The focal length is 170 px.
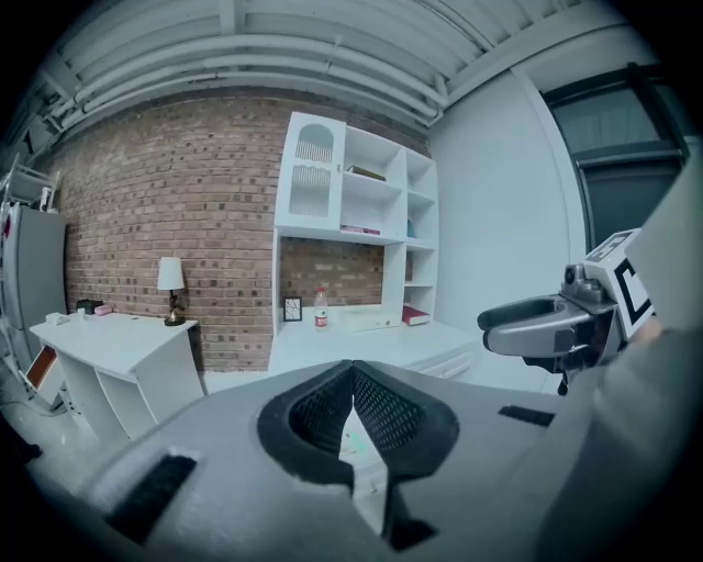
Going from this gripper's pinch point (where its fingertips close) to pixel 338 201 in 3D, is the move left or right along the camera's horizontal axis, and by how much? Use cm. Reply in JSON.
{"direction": "left", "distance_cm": 6.7}

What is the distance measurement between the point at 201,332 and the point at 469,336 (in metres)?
1.620

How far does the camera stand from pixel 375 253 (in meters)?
1.220

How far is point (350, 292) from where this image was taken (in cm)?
117.6

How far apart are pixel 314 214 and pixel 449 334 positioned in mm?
955

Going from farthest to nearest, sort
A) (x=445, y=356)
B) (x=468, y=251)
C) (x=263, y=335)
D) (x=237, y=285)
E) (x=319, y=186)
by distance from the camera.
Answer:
(x=468, y=251), (x=263, y=335), (x=237, y=285), (x=319, y=186), (x=445, y=356)

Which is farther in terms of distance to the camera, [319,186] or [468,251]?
[468,251]

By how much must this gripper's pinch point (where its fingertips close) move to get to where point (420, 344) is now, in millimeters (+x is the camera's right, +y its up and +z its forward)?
(316, -246, 607)

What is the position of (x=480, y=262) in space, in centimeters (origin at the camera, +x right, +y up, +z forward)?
(95.1, 13.0, 103.5)

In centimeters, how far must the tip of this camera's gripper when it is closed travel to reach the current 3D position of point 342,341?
66.3

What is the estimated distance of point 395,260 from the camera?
1.013m

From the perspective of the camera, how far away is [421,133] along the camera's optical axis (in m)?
1.320

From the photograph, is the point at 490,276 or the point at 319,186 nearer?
the point at 319,186

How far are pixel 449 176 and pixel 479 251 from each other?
744 mm

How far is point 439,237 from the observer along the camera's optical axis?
136.4cm

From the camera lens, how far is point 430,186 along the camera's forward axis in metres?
1.053

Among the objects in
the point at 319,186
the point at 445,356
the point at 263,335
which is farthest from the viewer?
the point at 263,335

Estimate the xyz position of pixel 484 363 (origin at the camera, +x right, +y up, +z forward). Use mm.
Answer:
(982, -614, 945)

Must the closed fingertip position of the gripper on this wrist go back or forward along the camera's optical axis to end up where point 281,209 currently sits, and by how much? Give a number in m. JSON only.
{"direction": "forward", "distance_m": 0.558}

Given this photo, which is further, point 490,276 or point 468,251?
point 468,251

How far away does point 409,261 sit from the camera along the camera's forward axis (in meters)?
1.276

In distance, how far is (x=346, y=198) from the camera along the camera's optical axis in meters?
1.037

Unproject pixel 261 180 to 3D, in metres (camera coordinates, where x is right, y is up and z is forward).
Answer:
(-0.568, 0.639, 0.888)

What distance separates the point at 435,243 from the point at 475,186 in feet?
2.050

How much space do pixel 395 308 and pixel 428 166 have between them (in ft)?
3.546

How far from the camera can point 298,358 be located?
56.1cm

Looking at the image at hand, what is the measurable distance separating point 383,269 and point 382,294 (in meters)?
0.180
